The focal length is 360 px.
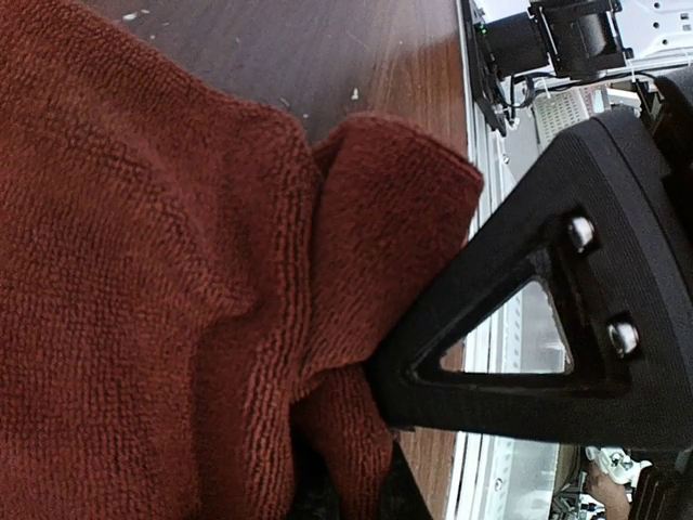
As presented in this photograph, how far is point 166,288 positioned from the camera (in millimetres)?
62

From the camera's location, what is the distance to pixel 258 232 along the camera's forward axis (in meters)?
0.071

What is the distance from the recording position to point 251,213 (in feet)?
0.236

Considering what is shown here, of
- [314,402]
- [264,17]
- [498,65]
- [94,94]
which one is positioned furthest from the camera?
[498,65]

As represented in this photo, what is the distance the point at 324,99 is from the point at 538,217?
0.293ft

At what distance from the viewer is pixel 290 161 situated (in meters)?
0.072

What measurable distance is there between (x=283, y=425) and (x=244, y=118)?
0.066 m

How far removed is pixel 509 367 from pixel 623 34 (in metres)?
0.316

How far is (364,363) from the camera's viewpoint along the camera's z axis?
0.083 m

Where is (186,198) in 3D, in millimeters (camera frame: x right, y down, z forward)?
(-33, -14, 66)

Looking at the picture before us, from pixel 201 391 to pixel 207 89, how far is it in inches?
2.59

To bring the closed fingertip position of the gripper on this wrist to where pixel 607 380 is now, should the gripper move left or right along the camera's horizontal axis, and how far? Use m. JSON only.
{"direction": "right", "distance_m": 0.046}

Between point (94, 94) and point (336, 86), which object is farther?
point (336, 86)

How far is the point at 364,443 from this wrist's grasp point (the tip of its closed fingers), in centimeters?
2.8

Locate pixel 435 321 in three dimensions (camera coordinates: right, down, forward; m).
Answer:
(0.017, 0.011, 0.075)

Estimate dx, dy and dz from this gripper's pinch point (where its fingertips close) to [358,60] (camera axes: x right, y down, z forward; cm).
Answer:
(0.0, -14.5, 4.8)

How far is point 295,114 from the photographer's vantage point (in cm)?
10.7

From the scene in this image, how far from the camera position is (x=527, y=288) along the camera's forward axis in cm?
33.6

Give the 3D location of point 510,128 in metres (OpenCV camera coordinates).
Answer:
(0.179, -0.165, 0.373)

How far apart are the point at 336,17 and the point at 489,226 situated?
0.122 m

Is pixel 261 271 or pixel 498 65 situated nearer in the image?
pixel 261 271

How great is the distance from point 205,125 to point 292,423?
2.73 inches

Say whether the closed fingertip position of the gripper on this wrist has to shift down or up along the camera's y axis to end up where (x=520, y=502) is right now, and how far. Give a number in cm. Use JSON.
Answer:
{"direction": "down", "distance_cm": 18.6}

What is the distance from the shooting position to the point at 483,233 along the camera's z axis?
0.069 meters

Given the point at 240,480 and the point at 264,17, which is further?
the point at 264,17

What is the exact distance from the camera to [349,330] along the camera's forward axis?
0.241 ft

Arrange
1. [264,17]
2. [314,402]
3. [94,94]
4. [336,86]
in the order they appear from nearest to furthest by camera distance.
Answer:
[94,94]
[314,402]
[264,17]
[336,86]
